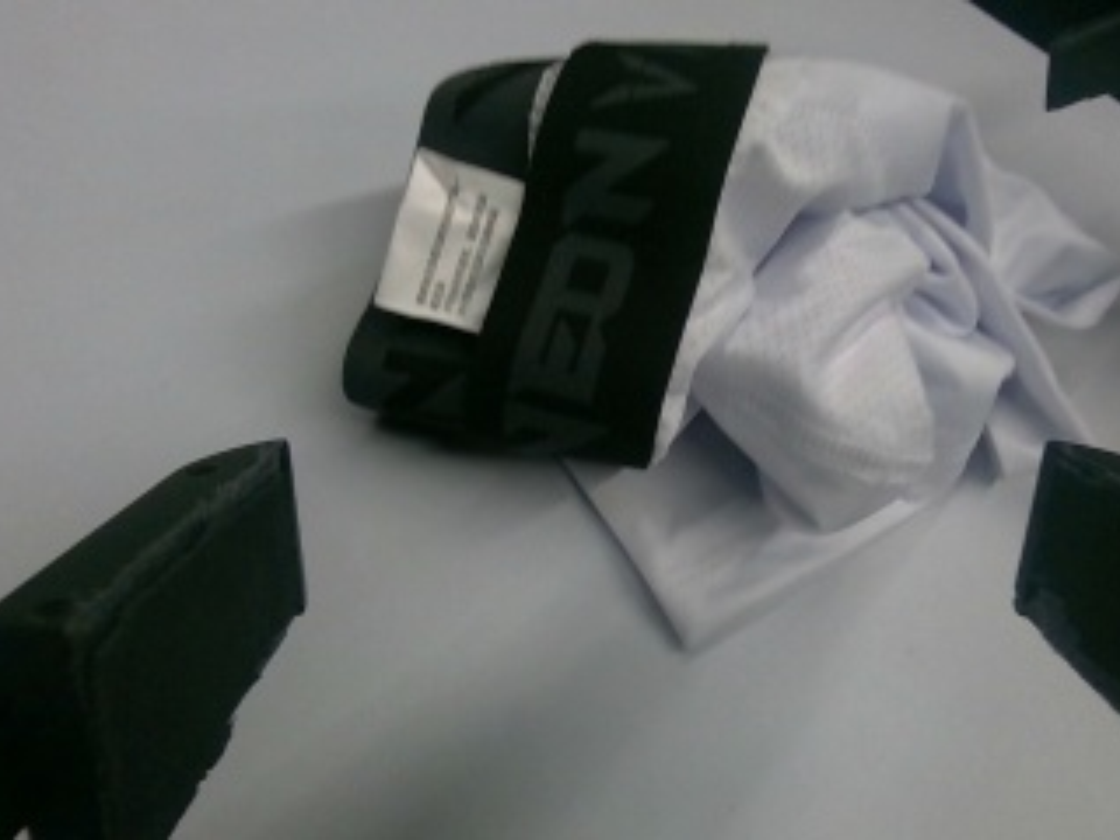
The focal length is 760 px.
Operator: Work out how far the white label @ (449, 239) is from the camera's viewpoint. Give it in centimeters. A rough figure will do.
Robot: Around 14 cm.
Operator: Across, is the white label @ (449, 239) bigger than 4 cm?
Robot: No.
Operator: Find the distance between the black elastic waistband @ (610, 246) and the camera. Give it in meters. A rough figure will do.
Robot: Around 0.14 m.
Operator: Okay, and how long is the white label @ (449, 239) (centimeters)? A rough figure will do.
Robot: Around 3 cm.
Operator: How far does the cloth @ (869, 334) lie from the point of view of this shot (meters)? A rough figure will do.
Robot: Around 0.15 m.
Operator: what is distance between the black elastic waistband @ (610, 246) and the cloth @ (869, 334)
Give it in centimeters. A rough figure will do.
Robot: Around 5 cm.
